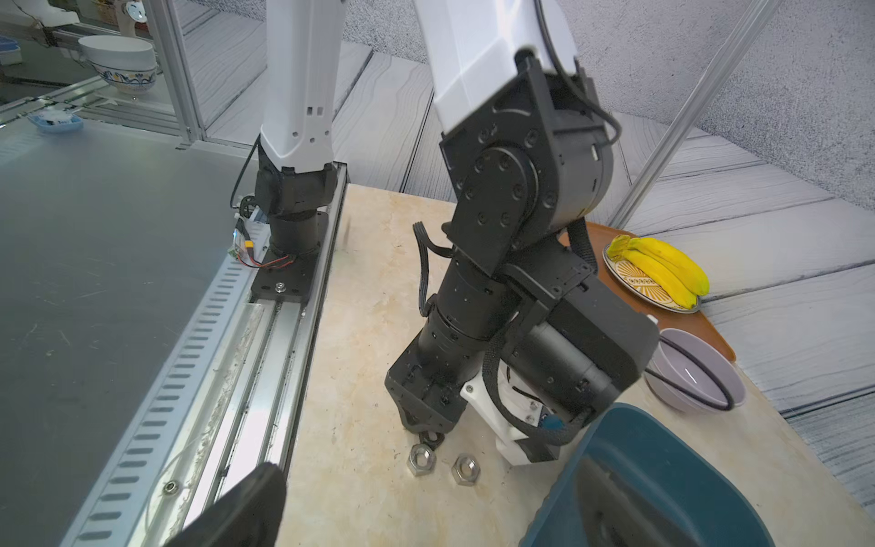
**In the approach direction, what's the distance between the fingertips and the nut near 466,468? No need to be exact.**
approximately 14 cm

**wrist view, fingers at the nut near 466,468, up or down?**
down

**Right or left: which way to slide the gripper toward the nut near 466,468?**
right

